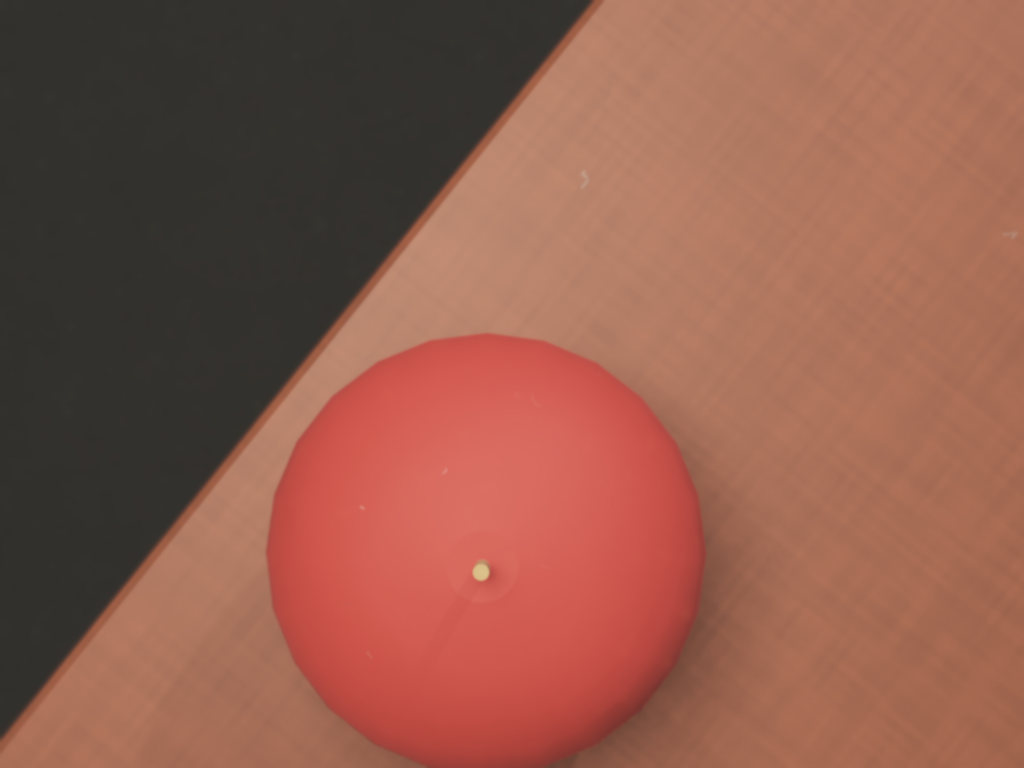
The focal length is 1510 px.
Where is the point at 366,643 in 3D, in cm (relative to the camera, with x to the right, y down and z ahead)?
(-2.4, 4.3, 25.1)

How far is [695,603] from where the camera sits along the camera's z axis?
0.890 feet

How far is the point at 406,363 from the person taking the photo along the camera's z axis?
26.9 cm

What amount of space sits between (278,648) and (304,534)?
2.76 inches

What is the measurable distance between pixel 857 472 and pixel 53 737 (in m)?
0.18

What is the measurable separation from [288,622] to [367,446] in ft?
0.12

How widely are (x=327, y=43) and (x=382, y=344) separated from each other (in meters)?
0.88

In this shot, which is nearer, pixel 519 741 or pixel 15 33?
pixel 519 741

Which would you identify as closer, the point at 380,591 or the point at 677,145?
the point at 380,591

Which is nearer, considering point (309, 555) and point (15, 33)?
point (309, 555)

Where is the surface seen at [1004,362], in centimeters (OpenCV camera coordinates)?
(10.5, -0.5, 32.2)

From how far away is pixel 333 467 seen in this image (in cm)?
25.8

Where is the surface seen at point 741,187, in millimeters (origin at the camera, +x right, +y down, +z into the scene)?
(49, -42, 324)

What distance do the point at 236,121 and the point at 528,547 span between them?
95.7 centimetres

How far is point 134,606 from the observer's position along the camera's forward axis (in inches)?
12.62

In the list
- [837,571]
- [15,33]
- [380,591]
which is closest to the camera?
[380,591]

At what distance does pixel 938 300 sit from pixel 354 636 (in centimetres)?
14.9

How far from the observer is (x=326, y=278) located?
1148 millimetres

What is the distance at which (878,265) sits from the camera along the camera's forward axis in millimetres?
323

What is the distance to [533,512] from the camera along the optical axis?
0.25 metres

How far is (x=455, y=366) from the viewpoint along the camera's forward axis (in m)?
0.26

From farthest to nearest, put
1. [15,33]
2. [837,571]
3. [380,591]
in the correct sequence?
[15,33]
[837,571]
[380,591]

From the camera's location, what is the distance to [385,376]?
0.877 feet
